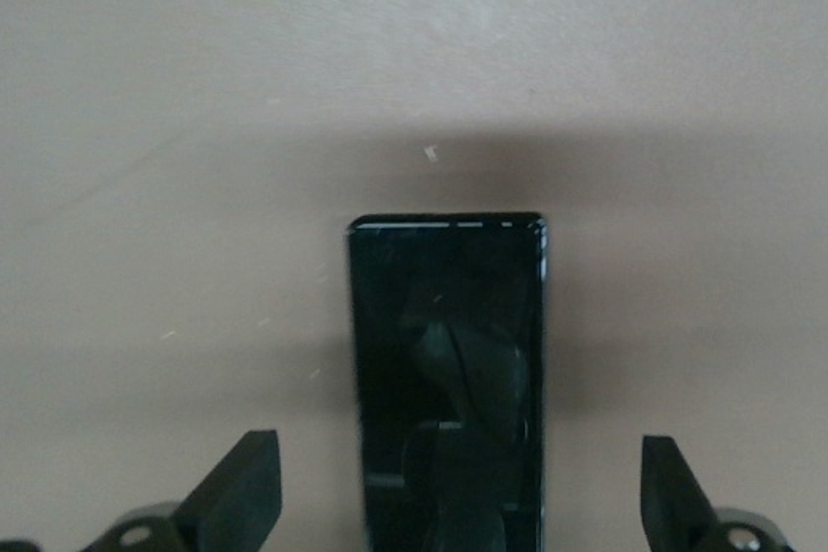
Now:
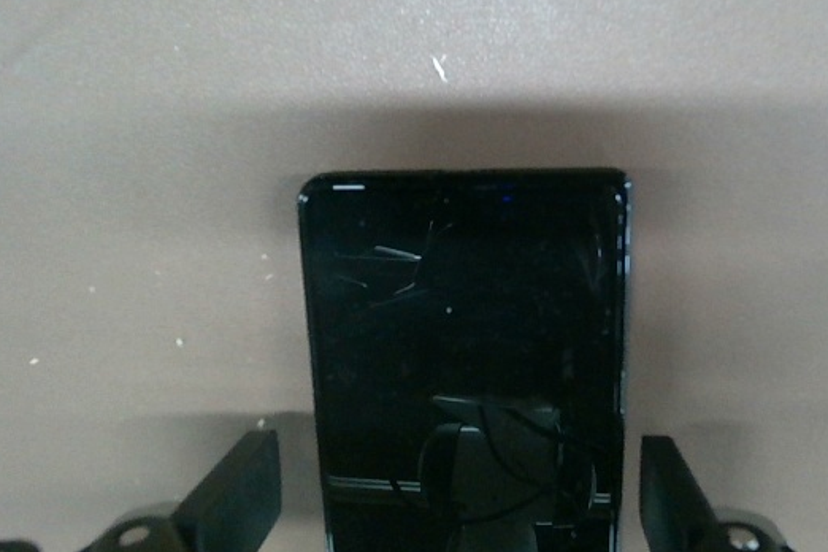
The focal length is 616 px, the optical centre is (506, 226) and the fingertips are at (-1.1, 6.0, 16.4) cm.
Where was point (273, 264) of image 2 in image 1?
[324, 254]
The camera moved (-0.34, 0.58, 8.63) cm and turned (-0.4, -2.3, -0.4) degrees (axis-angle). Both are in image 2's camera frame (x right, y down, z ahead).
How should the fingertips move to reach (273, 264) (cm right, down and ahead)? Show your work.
In image 1: (324, 254)
Lens distortion: small
Without the rotation = (324, 254) rotated by (0.4, 2.3, 0.4) degrees = (350, 248)
Disparity in x = 350 - 273 = 77 px
Pixels from centre = 350 - 506 = -156 px
Depth = (focal length * move right - pixels from centre * move ahead) / disparity = (616 * (-0.34) - (-156) * 8.63) / 77 = (-209.44 - (-1346.28)) / 77 = 1136.84 / 77 = 14.8 cm
Right of the camera = (x - centre x) * depth / focal length = (273 - 506) * 14.8 / 616 = -5.6 cm
Down from the camera = (y - centre y) * depth / focal length = (264 - 226) * 14.8 / 616 = 0.9 cm
From the fingertips = (right, down, depth) - fingertips = (-5.6, 0.9, 14.8) - (-1.1, 6.0, 16.4) = (-4.5, -5.1, -1.6) cm
Between the fingers? no
